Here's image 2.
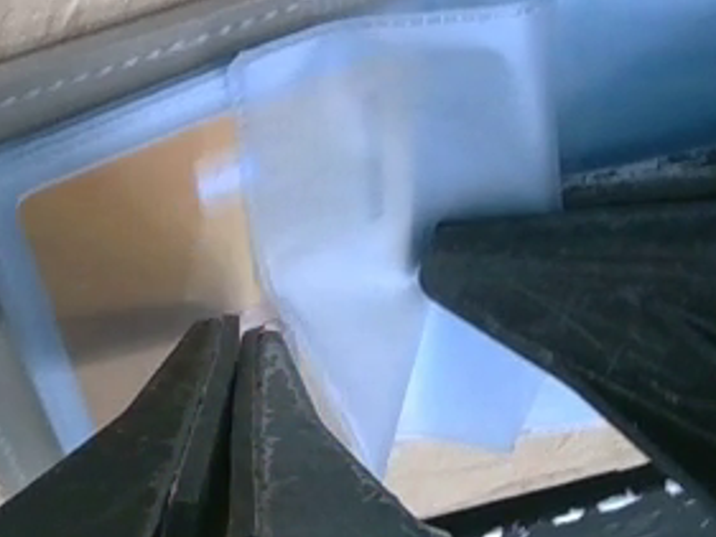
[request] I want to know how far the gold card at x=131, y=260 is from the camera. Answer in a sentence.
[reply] It's roughly 6 inches from the lens.
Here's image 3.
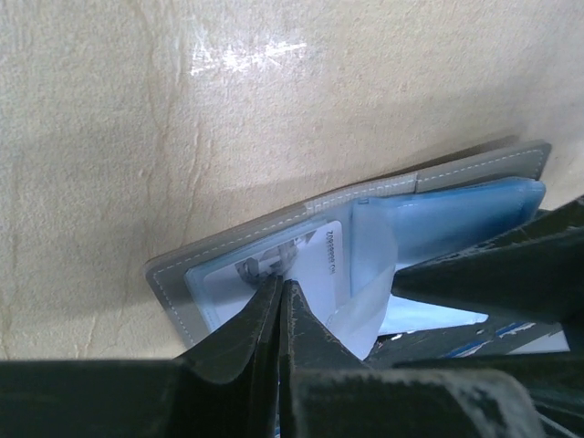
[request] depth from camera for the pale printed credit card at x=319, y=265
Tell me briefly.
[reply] Estimated at 6 inches.
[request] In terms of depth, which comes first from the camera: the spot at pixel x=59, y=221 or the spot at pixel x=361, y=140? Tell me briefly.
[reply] the spot at pixel x=59, y=221
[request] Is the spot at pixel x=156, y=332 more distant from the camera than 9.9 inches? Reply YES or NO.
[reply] NO
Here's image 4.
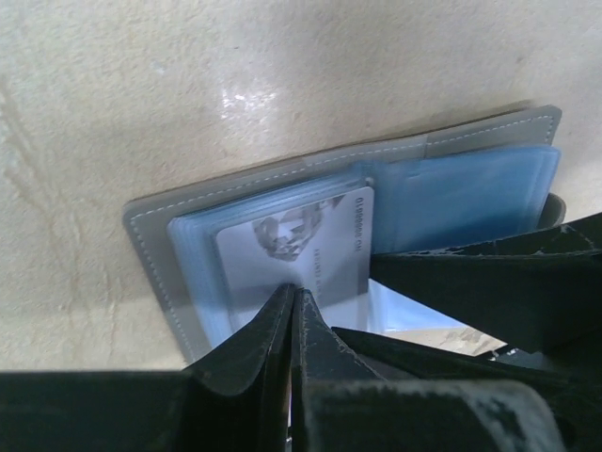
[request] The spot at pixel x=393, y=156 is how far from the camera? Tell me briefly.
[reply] 6 inches.
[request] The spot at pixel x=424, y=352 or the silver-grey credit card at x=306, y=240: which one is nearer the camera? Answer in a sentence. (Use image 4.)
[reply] The spot at pixel x=424, y=352 is nearer.
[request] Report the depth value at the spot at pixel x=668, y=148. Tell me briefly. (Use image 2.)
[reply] About 6 inches from the camera.
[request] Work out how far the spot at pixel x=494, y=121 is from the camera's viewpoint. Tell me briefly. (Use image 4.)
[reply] 6 inches, roughly.
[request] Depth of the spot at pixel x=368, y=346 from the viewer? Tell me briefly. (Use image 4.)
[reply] 5 inches, roughly.
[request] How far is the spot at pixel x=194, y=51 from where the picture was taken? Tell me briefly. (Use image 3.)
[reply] 4 inches.
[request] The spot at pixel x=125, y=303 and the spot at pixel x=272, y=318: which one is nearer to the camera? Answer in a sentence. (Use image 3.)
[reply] The spot at pixel x=272, y=318 is closer.
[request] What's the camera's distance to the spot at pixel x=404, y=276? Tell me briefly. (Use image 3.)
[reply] 6 inches from the camera.
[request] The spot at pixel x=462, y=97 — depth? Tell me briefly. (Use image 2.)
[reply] Approximately 6 inches.
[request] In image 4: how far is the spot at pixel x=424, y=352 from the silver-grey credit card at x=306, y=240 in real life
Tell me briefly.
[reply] approx 2 inches
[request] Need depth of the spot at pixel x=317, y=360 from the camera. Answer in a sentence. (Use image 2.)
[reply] I'd estimate 7 inches.
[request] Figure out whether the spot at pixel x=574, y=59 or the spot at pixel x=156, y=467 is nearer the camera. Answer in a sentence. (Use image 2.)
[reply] The spot at pixel x=156, y=467 sits closer.
